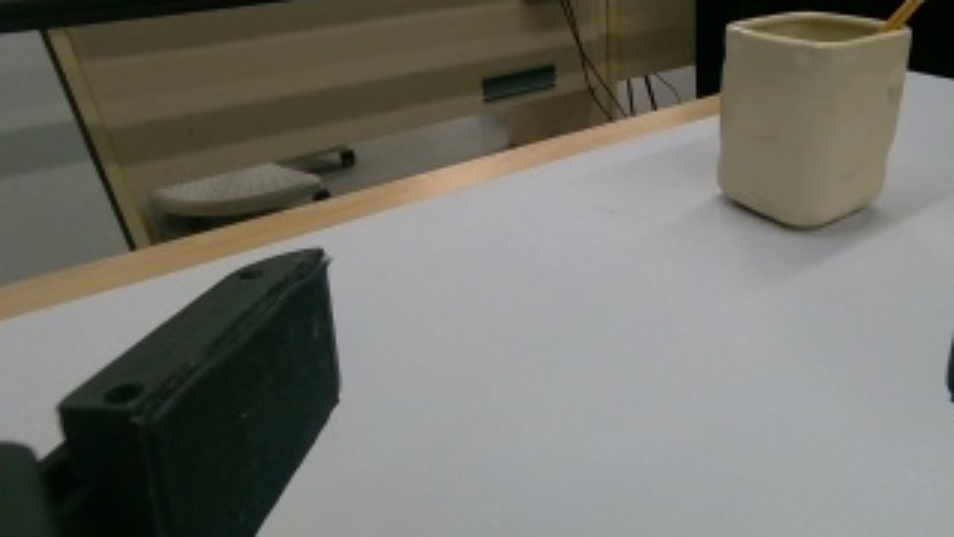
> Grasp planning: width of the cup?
approximately 9.7 centimeters
